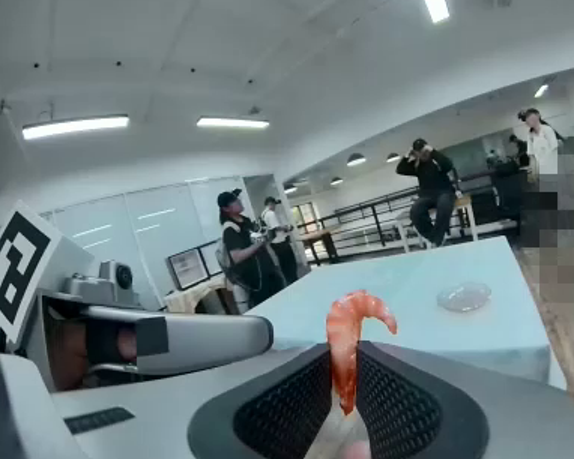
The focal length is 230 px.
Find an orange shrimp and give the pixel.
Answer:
[350, 341]

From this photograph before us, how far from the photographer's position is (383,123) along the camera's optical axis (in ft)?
9.982

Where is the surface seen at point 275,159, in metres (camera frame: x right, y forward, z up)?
(-0.258, 4.569, 1.403)

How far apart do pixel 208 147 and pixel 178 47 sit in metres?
1.634

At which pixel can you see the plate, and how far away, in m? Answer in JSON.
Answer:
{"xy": [463, 296], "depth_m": 0.468}

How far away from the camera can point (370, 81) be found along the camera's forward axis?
2.898 m

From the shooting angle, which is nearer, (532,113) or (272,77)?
(532,113)

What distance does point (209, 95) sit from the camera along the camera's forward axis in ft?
10.989

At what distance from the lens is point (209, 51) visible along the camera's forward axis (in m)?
2.528

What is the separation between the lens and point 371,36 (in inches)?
99.72

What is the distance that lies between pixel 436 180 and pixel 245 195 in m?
3.057

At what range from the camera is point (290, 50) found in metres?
2.818

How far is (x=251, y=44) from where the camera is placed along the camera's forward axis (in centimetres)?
258.1

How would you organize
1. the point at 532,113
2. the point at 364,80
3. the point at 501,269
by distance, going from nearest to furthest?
the point at 501,269 → the point at 532,113 → the point at 364,80

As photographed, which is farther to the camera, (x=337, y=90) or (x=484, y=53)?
(x=337, y=90)

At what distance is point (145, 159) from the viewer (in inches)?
123.10

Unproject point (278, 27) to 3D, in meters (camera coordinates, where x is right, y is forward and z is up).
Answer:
(-0.258, 2.366, 2.521)

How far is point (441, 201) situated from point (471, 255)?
1658 millimetres

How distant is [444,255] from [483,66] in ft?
9.951
